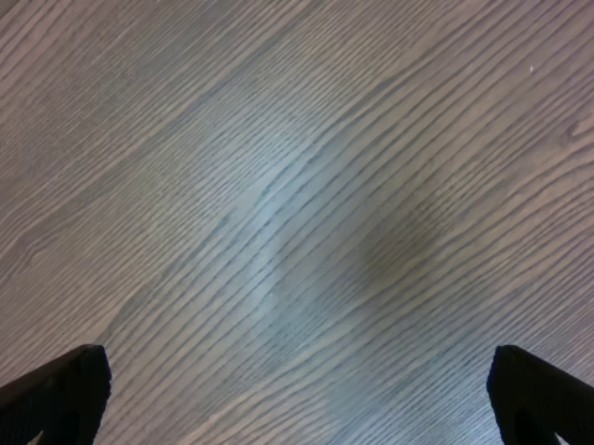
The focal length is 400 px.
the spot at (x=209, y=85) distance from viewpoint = 12.6 in.
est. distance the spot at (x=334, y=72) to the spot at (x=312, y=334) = 8.2 in.
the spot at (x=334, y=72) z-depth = 12.3 in.
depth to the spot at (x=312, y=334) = 12.7 in.
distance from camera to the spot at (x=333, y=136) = 12.4 in.
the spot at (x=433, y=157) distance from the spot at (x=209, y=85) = 7.3 in.
